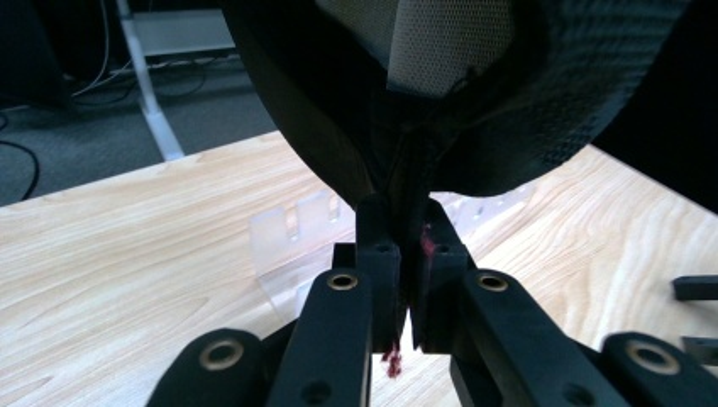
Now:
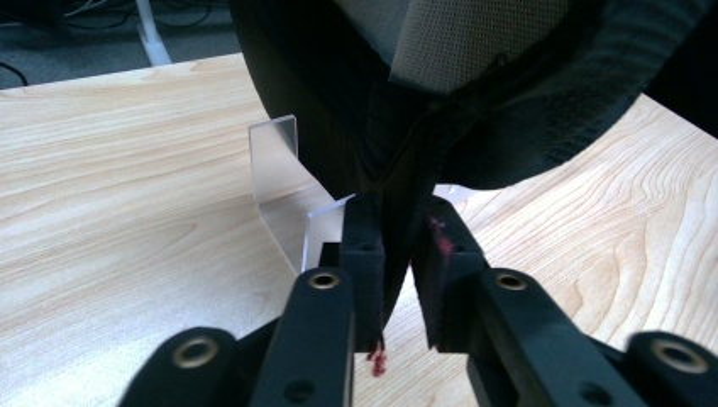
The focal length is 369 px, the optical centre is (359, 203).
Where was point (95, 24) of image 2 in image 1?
[100, 100]
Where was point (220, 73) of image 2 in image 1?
[222, 162]
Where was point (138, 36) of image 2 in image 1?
[139, 108]
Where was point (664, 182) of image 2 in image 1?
[606, 224]
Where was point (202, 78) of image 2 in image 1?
[207, 168]
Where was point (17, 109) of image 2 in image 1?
[59, 210]
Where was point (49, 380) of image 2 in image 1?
out of view
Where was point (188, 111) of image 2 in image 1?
[197, 198]
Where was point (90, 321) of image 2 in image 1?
[129, 386]
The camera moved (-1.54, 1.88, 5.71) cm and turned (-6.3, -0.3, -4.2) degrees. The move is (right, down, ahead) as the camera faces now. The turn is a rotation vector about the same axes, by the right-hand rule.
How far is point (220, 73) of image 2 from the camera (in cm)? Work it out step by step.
Same point in image 1: (222, 162)
Lens distortion: small
Without the rotation = (222, 162) rotated by (6.3, 0.3, 4.2) degrees = (226, 110)
Parallax in y = 110 - 73 = 37 px
Pixels from centre = 110 - 203 = -93 px
Depth = (focal length * move down - pixels from centre * move ahead) / parallax = (369 * 1.88 - (-93) * 5.71) / 37 = (693.72 - (-531.03)) / 37 = 1224.75 / 37 = 33.1 cm
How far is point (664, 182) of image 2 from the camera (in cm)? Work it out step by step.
Same point in image 1: (606, 224)
Lens distortion: small
Without the rotation = (606, 224) rotated by (6.3, 0.3, 4.2) degrees = (607, 202)
Parallax in x = 607 - 664 = -57 px
Pixels from centre = 607 - 359 = 248 px
Depth = (focal length * move right - pixels from centre * move ahead) / parallax = (369 * (-1.54) - 248 * 5.71) / (-57) = (-568.26 - 1416.08) / (-57) = -1984.34 / (-57) = 34.8 cm
